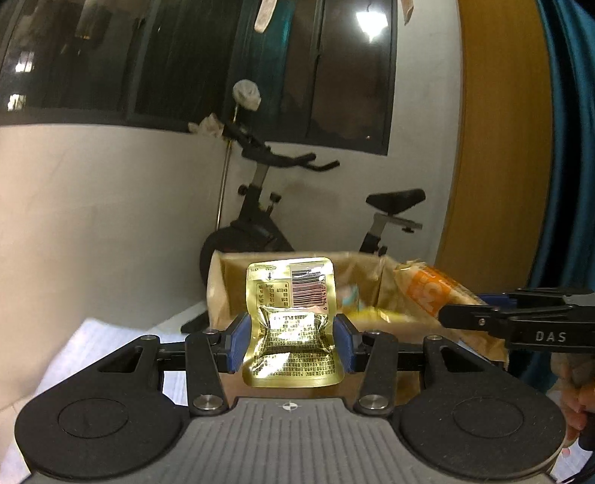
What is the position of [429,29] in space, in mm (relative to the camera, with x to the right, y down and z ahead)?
(665, -1063, 993)

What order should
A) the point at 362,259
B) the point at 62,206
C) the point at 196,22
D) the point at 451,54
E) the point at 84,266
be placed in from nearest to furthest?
the point at 362,259
the point at 62,206
the point at 84,266
the point at 451,54
the point at 196,22

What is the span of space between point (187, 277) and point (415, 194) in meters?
1.161

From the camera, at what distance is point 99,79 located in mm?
810

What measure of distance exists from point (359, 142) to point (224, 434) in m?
1.447

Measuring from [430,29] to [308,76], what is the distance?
76.5 centimetres

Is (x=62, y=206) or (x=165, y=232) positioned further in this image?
(x=165, y=232)

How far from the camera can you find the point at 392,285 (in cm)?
43.1

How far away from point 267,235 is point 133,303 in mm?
689

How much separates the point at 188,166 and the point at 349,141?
2.678ft

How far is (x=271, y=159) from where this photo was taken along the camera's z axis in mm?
1020

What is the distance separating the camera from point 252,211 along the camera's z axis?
1.255m

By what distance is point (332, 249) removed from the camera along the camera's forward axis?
4.648 feet

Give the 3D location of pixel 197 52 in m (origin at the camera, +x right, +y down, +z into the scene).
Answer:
(-0.552, -1.064, 1.243)

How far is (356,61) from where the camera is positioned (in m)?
1.282

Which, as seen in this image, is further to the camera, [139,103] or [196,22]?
[196,22]

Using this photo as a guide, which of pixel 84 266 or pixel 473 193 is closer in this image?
pixel 473 193

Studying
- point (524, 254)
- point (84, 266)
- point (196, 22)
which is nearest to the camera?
point (524, 254)

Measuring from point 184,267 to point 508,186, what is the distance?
142.2 centimetres

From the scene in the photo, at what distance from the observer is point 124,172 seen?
958mm

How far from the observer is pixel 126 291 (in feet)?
3.458

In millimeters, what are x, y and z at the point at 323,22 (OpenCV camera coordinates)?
(167, -1321, 1313)

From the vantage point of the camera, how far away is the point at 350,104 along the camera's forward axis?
53.01 inches
